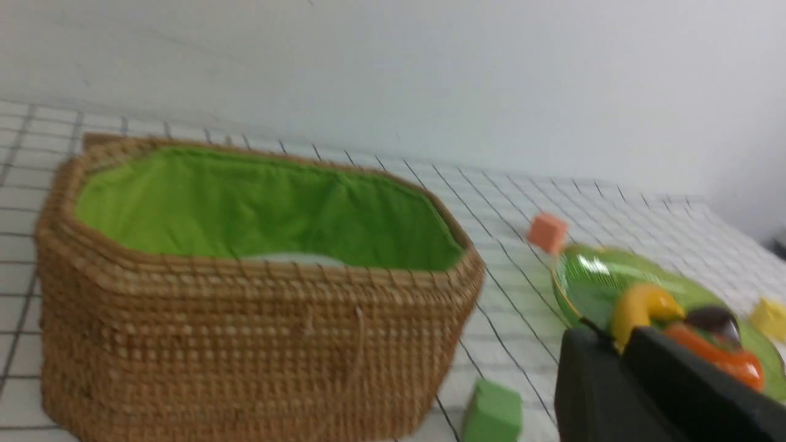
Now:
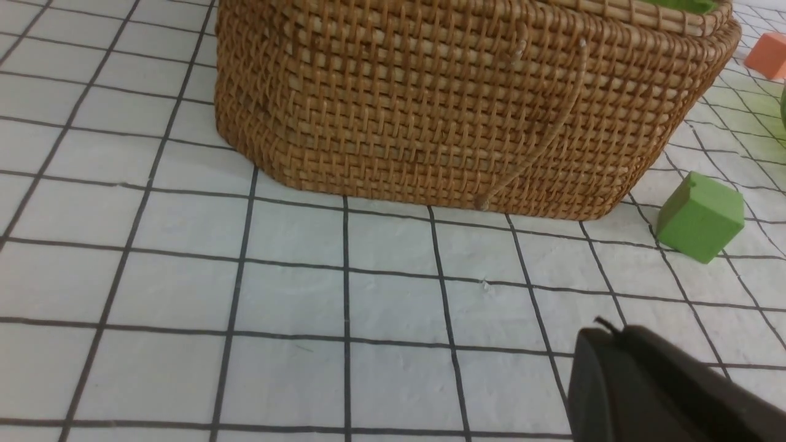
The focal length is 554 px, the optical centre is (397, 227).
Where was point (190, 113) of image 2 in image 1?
[17, 392]
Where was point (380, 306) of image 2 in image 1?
out of view
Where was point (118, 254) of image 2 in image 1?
out of view
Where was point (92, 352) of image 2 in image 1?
out of view
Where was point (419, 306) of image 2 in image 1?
out of view
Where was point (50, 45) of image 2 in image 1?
out of view
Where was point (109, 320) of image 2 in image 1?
out of view
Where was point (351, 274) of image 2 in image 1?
out of view
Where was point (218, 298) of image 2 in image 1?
out of view
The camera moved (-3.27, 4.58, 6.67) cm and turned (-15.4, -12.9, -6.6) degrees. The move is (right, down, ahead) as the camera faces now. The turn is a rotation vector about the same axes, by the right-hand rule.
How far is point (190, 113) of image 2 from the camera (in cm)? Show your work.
Same point in image 1: (17, 392)
Lens distortion: small
Without the rotation = (17, 392) rotated by (15.4, 12.9, 6.6) degrees = (181, 197)
Parallax in y = 197 − 113 = 84 px
Pixels from centre = 197 − 227 = -30 px
Depth = (focal length × move down − pixels from centre × move ahead) ÷ parallax = (554 × 4.58 − (-30) × 6.67) ÷ 84 = (2537.32 − (-200.1)) ÷ 84 = 2737.42 ÷ 84 = 32.6 cm
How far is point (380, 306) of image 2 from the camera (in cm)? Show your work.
Same point in image 1: out of view, so can't triangulate
Estimated depth ≈ 25.7 cm
